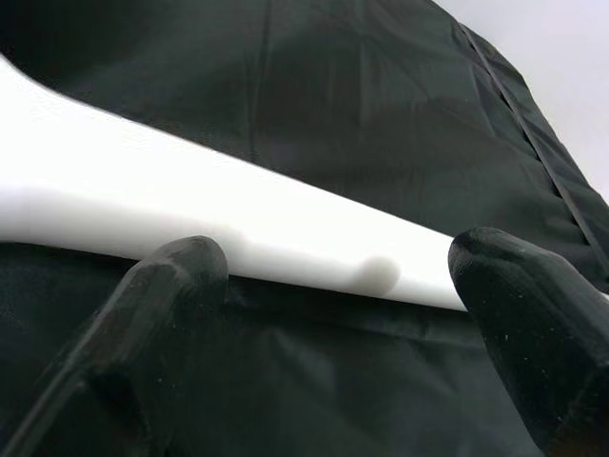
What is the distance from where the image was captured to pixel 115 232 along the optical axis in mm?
98

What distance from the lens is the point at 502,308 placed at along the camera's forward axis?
0.248ft

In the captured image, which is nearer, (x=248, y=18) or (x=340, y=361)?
(x=340, y=361)

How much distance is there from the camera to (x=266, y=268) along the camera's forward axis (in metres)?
0.121

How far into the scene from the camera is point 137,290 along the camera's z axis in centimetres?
6.7

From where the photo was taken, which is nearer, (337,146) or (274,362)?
(274,362)

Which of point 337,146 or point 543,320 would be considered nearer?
point 543,320

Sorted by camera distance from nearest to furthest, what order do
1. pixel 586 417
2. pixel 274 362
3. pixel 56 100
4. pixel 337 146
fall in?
pixel 586 417, pixel 56 100, pixel 274 362, pixel 337 146

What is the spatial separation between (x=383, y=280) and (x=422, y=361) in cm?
4.5

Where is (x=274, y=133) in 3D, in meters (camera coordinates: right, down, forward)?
(-0.015, -0.042, 0.172)

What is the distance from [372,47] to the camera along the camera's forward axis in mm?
279

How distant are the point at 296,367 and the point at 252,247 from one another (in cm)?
4.5

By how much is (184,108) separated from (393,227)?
92mm

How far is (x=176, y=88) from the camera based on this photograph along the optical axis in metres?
0.151

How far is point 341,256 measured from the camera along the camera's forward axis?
12.5cm

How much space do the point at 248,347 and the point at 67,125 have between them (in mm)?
81

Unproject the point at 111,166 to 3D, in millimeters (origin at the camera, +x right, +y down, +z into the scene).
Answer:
(-48, -15, 92)

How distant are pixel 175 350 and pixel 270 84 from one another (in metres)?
0.149

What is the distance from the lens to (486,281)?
82 mm

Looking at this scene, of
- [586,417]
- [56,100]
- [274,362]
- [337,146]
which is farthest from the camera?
[337,146]

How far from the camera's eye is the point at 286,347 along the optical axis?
13.1cm

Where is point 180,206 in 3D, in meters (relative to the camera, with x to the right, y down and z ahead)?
(-0.033, -0.006, 0.100)

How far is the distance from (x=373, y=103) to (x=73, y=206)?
0.605 ft
